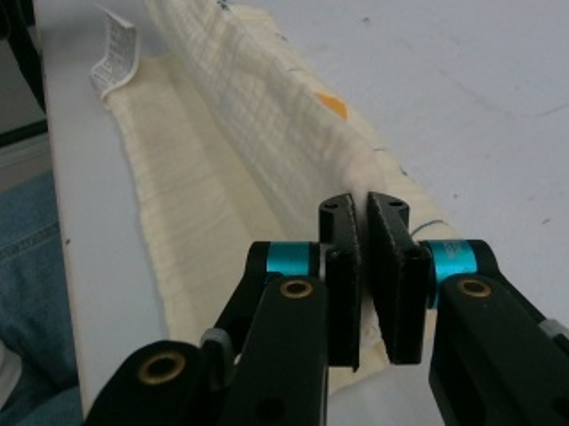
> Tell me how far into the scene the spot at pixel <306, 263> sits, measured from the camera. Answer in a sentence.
In camera coordinates, the spot at pixel <306, 263> has a depth of 0.083m.
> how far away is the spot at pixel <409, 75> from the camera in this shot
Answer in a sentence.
Along the camera's viewing axis, the spot at pixel <409, 75> is 0.263m out.
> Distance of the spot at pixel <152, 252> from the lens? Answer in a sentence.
The spot at pixel <152, 252> lies at roughly 0.212m from the camera.
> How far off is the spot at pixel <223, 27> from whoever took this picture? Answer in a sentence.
Relative to the camera, the spot at pixel <223, 27> sits at a depth of 0.218m.
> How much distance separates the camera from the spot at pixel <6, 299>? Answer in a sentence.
From where the picture was taken, the spot at pixel <6, 299> is about 0.343m away.
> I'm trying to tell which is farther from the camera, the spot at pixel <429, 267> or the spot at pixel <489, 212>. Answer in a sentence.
In this photo, of the spot at pixel <429, 267> and the spot at pixel <489, 212>, the more distant one is the spot at pixel <489, 212>.
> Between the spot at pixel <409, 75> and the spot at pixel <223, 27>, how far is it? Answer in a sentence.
The Euclidean distance from the spot at pixel <223, 27> to the spot at pixel <409, 75> measures 0.130m.
